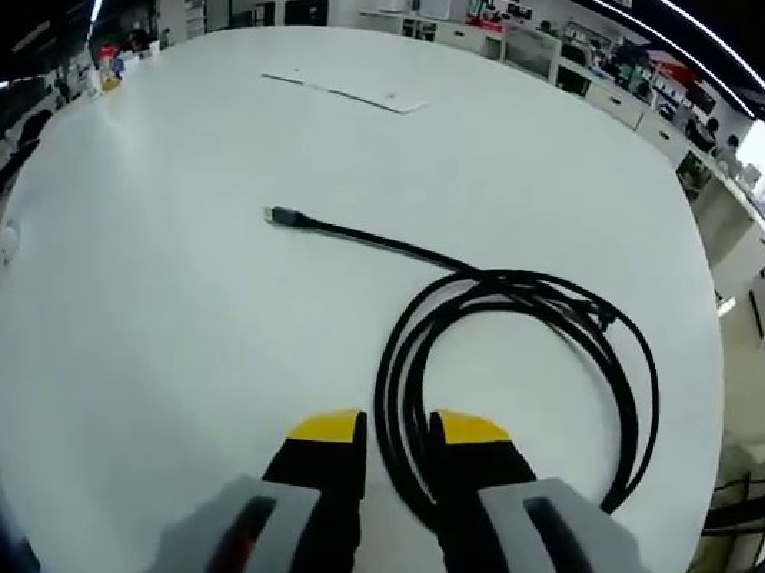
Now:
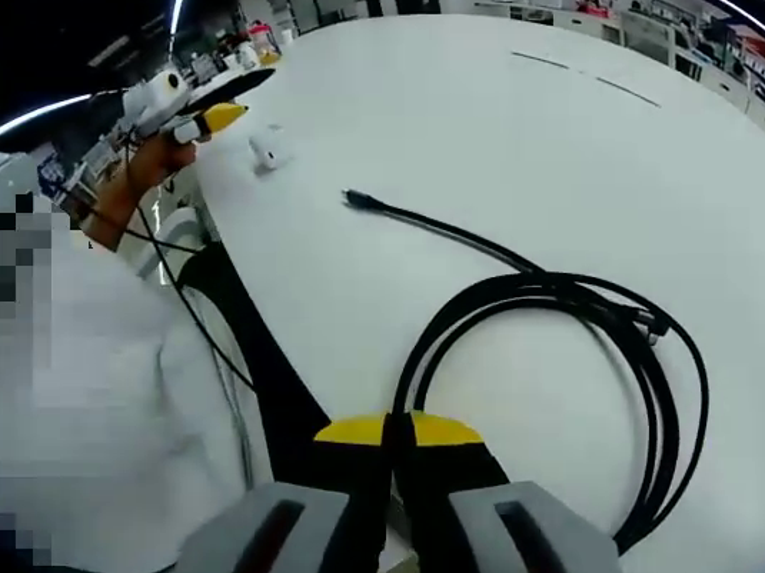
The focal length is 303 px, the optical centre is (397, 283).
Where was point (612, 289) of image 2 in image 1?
moved
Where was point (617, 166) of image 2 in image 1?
[173, 250]
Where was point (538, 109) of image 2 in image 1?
[174, 167]
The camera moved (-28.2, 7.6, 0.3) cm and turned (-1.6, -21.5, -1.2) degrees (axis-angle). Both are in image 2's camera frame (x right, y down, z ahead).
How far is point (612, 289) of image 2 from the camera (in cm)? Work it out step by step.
Same point in image 1: it moved, so can't triangulate
Depth ≈ 14.3 cm
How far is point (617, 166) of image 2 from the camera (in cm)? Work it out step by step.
Same point in image 1: (173, 250)
Lens distortion: too large to triangulate
Depth ≈ 20.6 cm
